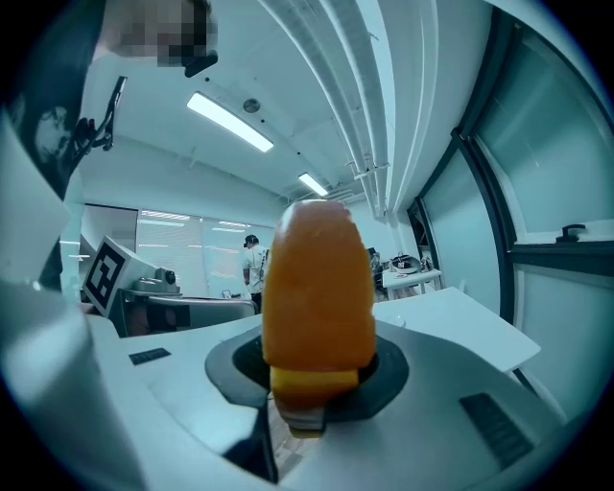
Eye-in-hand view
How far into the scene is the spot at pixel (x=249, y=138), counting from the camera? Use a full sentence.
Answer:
Seen from the camera, the spot at pixel (x=249, y=138) lies at a depth of 1.69 meters.
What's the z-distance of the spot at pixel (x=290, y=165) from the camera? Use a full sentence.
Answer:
The camera is separated from the spot at pixel (x=290, y=165) by 3.18 meters.
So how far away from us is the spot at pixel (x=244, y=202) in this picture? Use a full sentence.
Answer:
From the viewpoint of this photo, the spot at pixel (x=244, y=202) is 3.38 meters away.
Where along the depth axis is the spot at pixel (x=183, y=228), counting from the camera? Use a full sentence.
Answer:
From the lens, the spot at pixel (x=183, y=228) is about 2.11 meters away.
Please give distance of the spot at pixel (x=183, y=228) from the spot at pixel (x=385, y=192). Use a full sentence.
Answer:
The direct distance between the spot at pixel (x=183, y=228) and the spot at pixel (x=385, y=192) works out to 3.54 meters.
